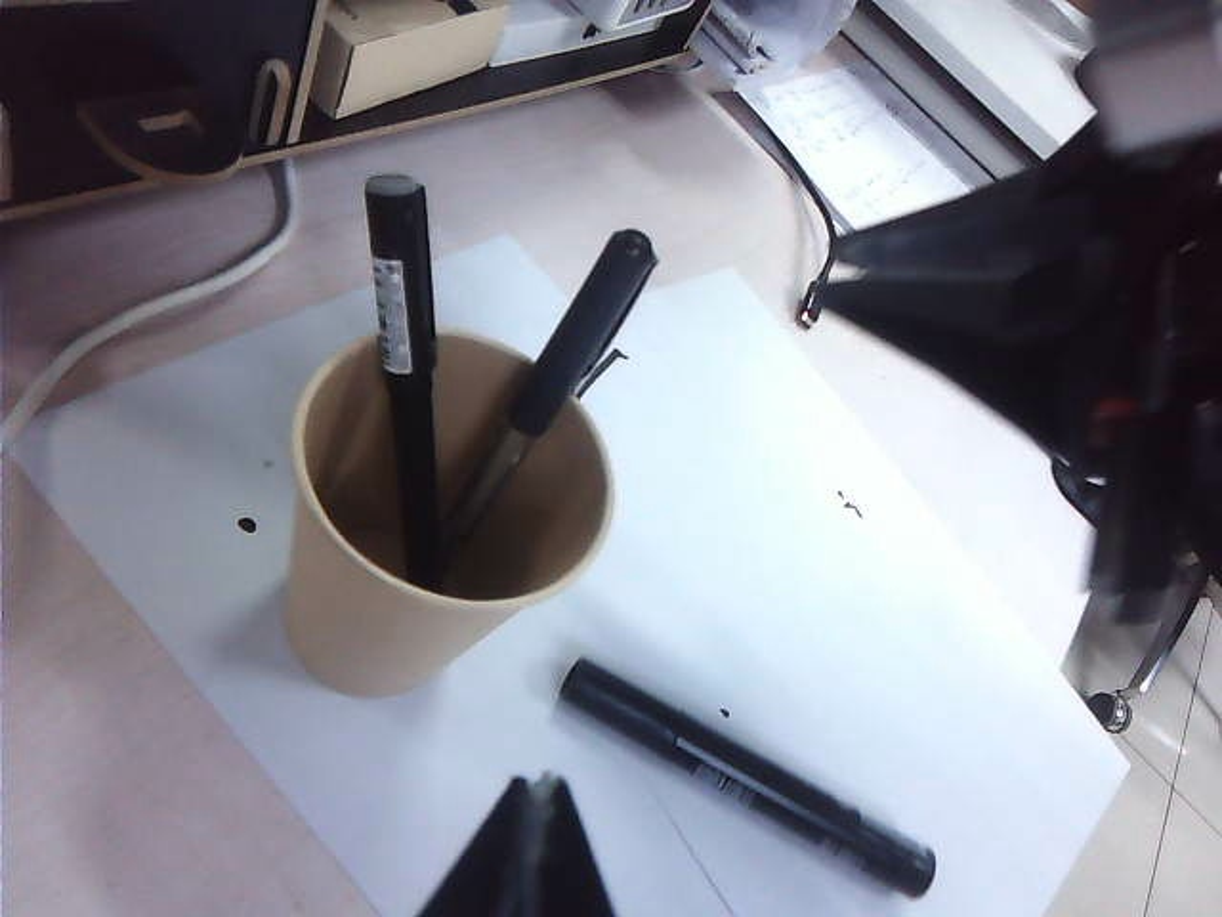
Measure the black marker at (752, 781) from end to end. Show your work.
Real span ≈ 14.5 cm
Edges: (565, 677), (931, 880)
Span in pixels = sqrt((931 - 565)^2 + (880 - 677)^2) = 419 px
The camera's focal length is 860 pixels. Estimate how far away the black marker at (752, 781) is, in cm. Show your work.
Distance from the camera = focal length * real span / span in pixels = 860 * 14.5 / 419 = 29.8 cm
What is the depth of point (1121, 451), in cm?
20.1
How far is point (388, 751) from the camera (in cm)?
24.9
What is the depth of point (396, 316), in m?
0.197
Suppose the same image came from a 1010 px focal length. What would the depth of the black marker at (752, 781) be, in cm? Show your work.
Distance from the camera = focal length * real span / span in pixels = 1010 * 14.5 / 419 = 35.0 cm
